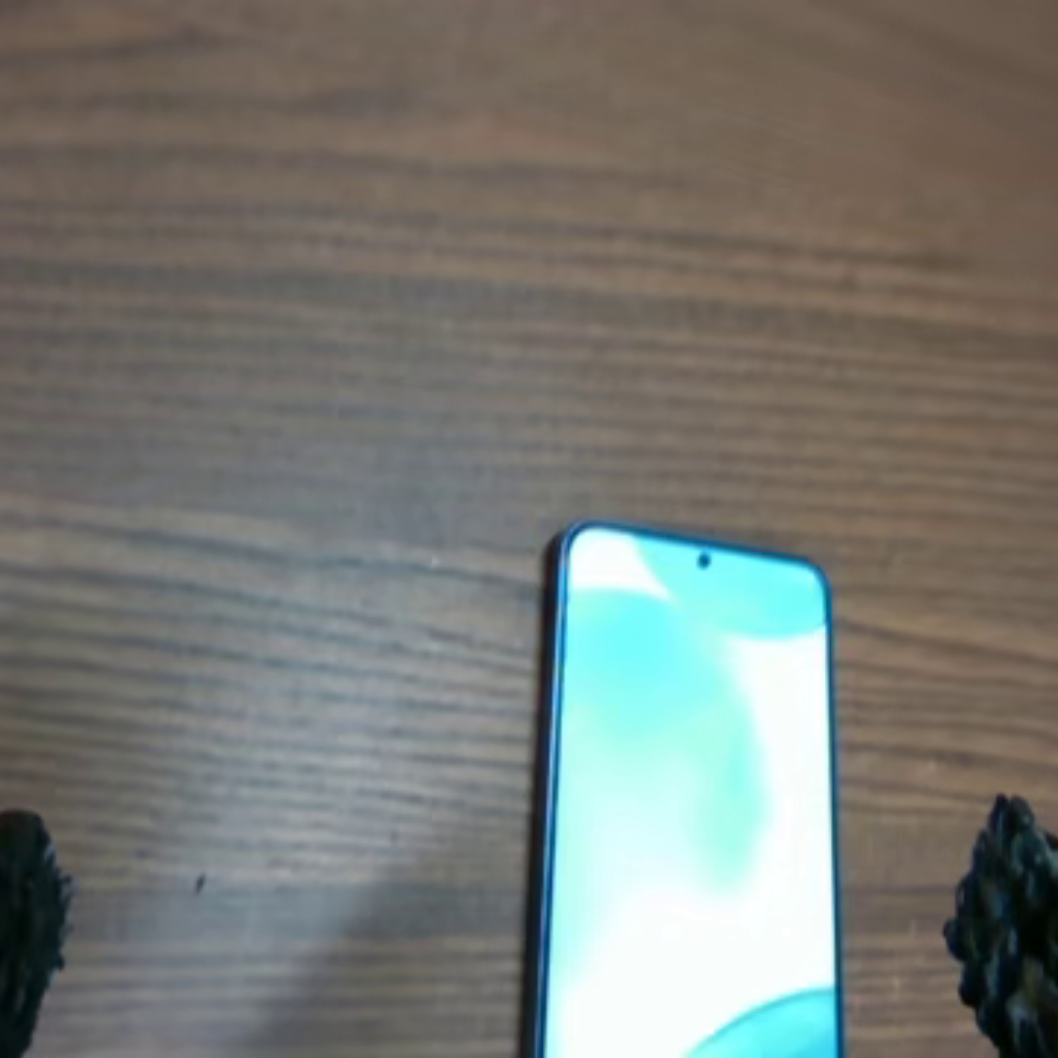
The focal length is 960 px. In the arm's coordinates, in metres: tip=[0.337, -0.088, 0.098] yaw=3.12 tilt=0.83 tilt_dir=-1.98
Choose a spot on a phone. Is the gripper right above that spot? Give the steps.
Phone: at (686, 824)
Going straight down, the gripper lands at: (314, 847)
Error right in the picture ≈ 0.082 m
Error up in the picture ≈ 0.006 m
Picture right, in the arm's axes = (cos(yaw), sin(yaw)) = (cos(3.12), sin(3.12)) = (-1.000, 0.022)
Picture up, in the arm's axes = (-sin(yaw), cos(yaw)) = (-0.022, -1.000)
Move = error right × picture right + error up × picture up = 0.082 × (-1.000, 0.022) + 0.006 × (-0.022, -1.000) = (-0.082, -0.004) m
Goal = tip + move = (0.337, -0.088) + (-0.082, -0.004) = (0.255, -0.092) m
Length of the move = √((-0.082)² + (-0.004)²) = 0.082 m
Lined up (within 0.02 m)? 0.082 ≥ 0.02, so no
